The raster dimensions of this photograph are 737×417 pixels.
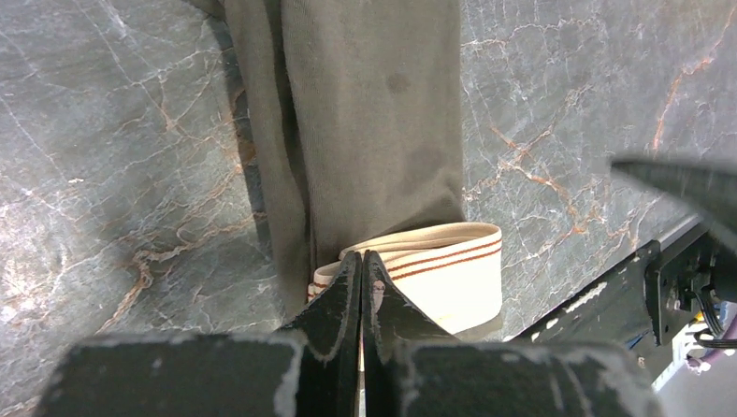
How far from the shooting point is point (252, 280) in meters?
0.143

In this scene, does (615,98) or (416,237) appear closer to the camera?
(416,237)

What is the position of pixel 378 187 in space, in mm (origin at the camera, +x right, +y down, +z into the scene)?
(4, -8, 158)

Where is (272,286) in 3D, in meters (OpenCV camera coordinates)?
(-0.035, 0.029, 0.147)

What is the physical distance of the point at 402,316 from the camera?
0.088 m

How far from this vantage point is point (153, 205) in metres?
0.124

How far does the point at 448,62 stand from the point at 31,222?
0.517 ft

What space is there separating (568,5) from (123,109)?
22.5 cm

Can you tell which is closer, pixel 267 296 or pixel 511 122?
pixel 267 296

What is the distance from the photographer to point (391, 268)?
154 mm

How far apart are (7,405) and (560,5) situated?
0.930ft

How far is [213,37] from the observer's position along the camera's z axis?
12.8 centimetres

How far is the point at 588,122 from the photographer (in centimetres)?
24.4

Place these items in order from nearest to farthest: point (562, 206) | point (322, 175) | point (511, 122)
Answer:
1. point (322, 175)
2. point (511, 122)
3. point (562, 206)

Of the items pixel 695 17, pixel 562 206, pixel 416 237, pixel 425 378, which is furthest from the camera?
pixel 695 17

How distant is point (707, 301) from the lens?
0.337 metres

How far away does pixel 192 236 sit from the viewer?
13.1 cm

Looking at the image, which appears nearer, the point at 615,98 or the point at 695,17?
the point at 615,98

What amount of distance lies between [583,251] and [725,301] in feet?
0.704

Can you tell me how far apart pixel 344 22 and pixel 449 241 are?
0.305 ft

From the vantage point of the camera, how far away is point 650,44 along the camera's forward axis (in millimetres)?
274

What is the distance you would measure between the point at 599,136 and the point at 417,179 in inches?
6.00

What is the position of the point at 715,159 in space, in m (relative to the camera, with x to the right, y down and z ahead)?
(0.307, -0.043, 0.355)
